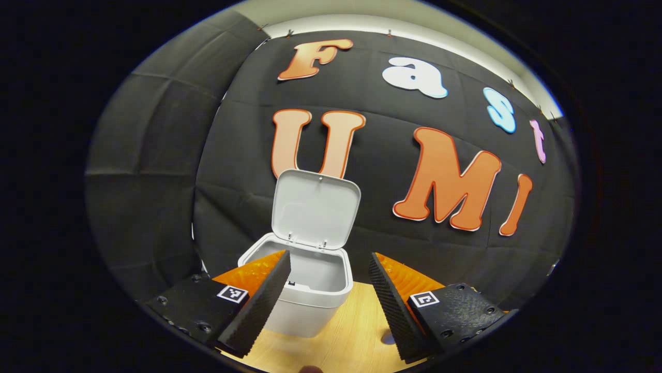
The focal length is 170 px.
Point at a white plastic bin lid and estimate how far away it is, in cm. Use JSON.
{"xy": [316, 198], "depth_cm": 39.6}
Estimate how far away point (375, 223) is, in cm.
50.4
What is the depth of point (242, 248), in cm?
61.3
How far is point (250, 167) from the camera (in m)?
0.579
